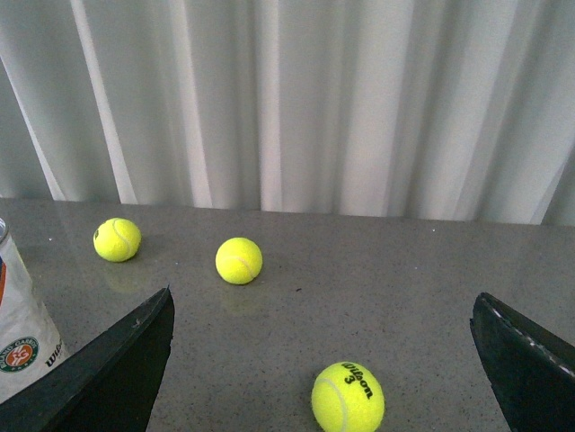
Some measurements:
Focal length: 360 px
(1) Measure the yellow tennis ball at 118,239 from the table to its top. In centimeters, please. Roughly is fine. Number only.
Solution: 6
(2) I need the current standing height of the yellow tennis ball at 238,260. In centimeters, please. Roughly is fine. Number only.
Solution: 6
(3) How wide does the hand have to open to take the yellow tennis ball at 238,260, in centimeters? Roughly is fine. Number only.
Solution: 7
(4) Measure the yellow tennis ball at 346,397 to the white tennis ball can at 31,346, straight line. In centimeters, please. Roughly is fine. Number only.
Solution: 27
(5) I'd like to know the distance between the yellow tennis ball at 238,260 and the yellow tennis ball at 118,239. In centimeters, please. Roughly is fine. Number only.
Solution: 20
